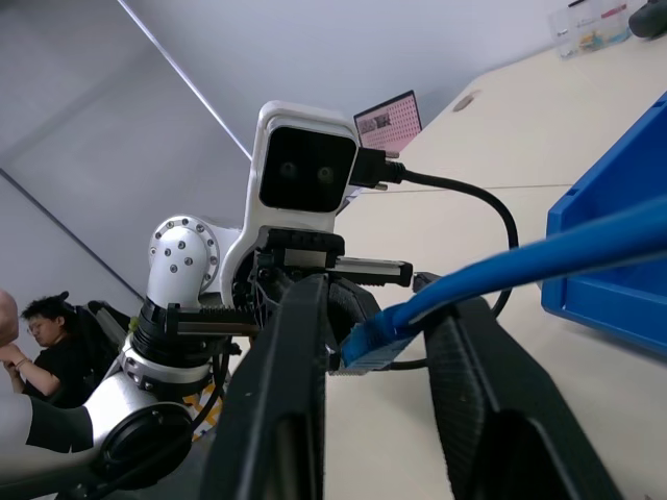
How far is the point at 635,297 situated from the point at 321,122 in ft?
0.584

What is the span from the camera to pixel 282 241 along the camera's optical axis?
0.600 ft

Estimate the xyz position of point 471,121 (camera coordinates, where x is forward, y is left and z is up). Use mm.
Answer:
(680, -235, 221)

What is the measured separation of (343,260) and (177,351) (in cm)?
16.1

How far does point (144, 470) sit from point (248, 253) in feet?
0.638

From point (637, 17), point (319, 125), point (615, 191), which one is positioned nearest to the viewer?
point (319, 125)

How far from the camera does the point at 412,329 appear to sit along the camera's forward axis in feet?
0.267

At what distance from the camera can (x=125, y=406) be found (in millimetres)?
286

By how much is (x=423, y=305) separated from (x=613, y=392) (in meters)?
0.214

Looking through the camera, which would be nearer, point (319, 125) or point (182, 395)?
point (319, 125)

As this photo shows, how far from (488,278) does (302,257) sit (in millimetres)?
127

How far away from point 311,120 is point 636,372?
219 millimetres

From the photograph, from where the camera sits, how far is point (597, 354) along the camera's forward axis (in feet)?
0.799

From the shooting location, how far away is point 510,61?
79.6 centimetres

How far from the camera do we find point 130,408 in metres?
0.285

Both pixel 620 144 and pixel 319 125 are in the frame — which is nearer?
pixel 319 125

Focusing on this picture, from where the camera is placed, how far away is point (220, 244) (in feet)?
0.897

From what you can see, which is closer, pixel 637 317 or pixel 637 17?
pixel 637 317

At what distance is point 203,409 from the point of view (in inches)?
12.05

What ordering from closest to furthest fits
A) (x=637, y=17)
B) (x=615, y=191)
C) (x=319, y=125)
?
(x=319, y=125) → (x=615, y=191) → (x=637, y=17)

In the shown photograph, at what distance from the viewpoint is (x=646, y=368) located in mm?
221

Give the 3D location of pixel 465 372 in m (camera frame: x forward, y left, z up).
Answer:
(0.065, -0.021, -0.019)

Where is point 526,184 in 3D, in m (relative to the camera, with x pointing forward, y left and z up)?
(0.428, -0.206, 0.073)
